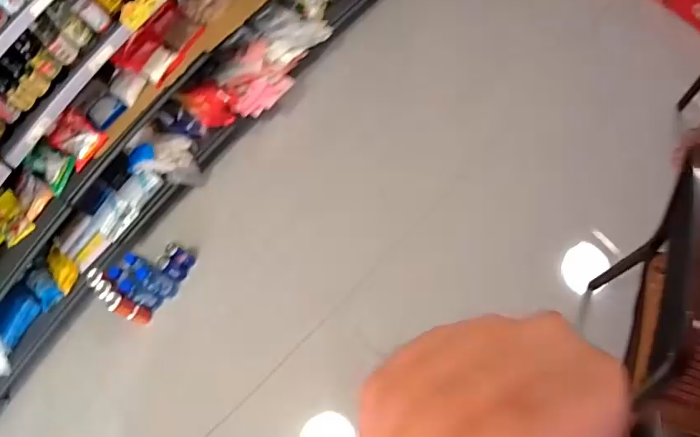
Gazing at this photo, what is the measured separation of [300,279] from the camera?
6.420 feet

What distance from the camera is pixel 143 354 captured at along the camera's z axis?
63.86 inches

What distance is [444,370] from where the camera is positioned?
5.76 inches

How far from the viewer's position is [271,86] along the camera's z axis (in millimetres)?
1785

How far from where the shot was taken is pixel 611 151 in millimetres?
1894

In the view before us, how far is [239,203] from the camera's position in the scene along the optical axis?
1888 mm

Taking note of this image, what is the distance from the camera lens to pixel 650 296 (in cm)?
95.2

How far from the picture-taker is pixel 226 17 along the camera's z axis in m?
1.65

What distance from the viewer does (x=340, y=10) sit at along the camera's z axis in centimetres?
196.5
